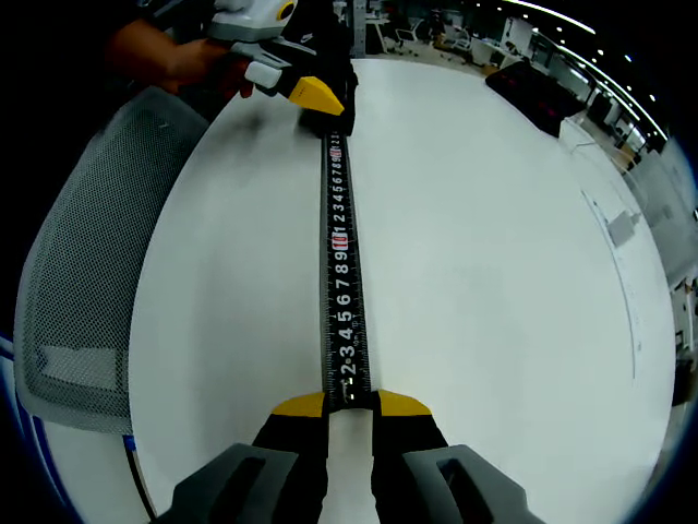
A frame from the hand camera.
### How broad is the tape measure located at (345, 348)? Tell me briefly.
22 mm

